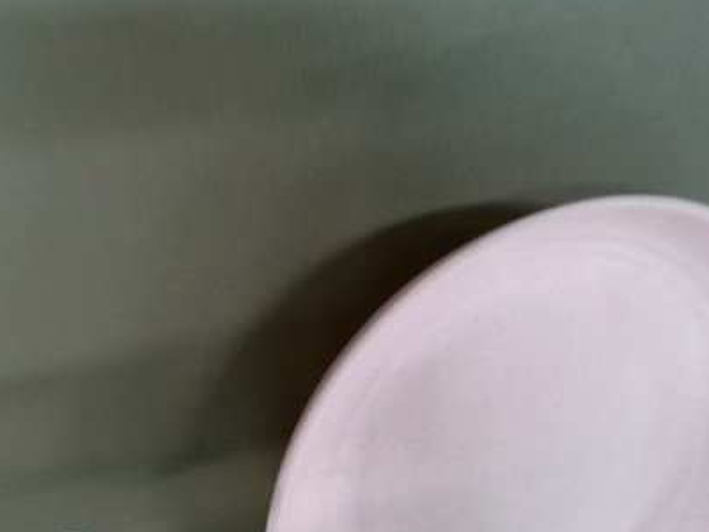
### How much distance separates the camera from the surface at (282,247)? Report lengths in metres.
0.194

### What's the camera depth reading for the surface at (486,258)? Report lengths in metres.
0.202

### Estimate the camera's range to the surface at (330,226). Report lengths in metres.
0.198

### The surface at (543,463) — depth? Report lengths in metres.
0.240

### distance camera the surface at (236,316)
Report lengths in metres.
0.195

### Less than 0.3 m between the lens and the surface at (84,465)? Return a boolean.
True

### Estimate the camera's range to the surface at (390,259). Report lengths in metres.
0.208

